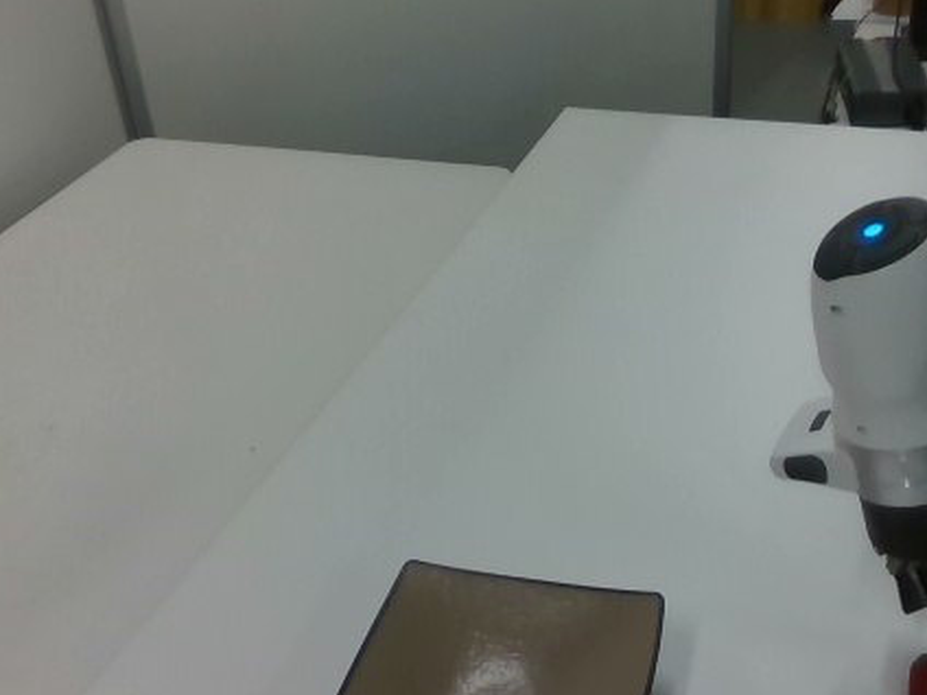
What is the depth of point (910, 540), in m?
0.867
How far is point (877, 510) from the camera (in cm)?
86.8
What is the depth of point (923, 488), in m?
0.830
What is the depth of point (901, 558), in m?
0.882
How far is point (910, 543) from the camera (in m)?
0.869
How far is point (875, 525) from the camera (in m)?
0.883
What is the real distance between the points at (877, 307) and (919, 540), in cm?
18.6
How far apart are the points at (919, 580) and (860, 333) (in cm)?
21.8
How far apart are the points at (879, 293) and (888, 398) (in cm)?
7.2
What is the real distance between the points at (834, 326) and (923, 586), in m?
0.224
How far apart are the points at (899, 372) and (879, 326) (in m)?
0.033
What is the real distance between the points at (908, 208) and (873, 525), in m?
0.222
